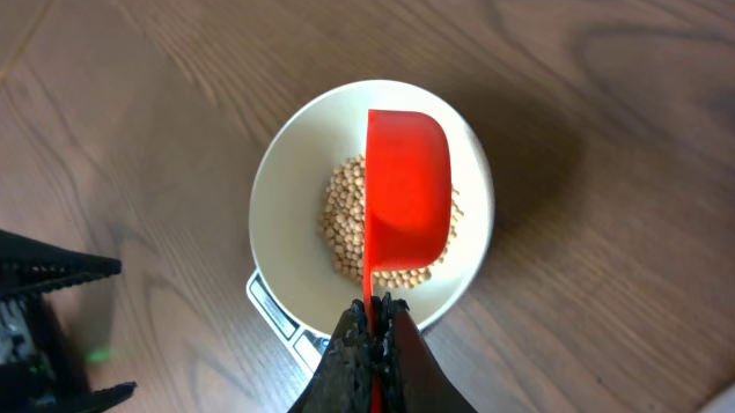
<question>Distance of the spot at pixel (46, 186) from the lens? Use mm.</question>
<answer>574 millimeters.</answer>
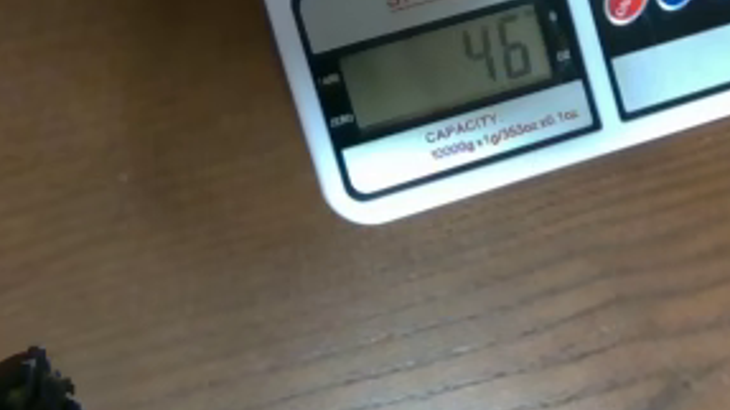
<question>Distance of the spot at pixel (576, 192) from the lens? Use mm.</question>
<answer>222 millimeters.</answer>
